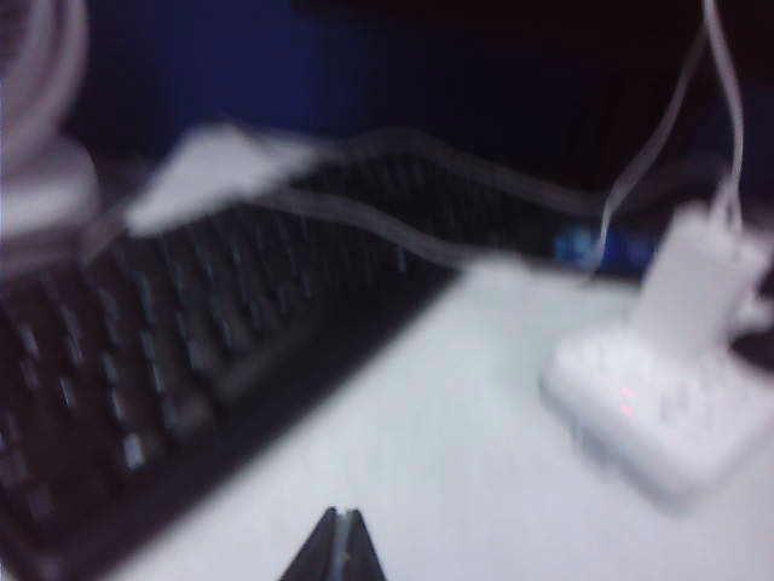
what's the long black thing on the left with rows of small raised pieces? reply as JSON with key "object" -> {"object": "keyboard"}
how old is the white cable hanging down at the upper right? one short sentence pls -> I can't tell the cable's age from a photo.
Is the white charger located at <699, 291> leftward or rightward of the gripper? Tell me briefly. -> Should be right.
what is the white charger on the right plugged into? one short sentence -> It's plugged into a white power strip with small red lights.
